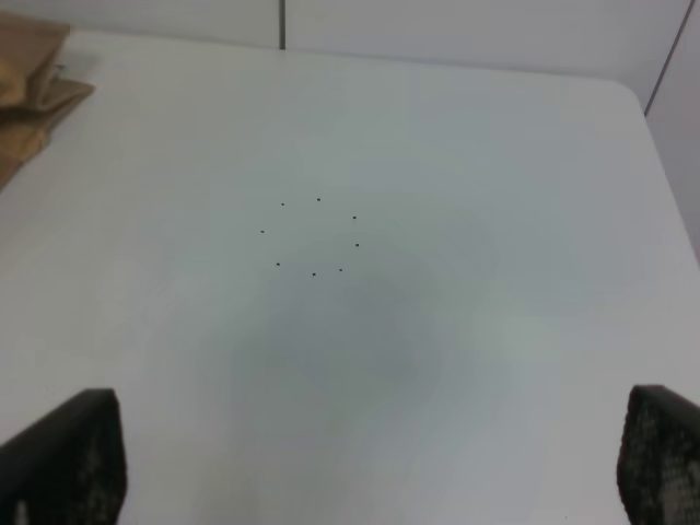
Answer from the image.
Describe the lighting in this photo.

The lighting is soft and fairly even, with faint, diffuse shading on the white surface.

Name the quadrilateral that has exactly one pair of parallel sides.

Trapezoid (trapezium in British English)

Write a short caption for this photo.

Small black dots on a white tabletop

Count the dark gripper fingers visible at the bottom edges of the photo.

Two

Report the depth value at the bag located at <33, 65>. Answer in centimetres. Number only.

62.1

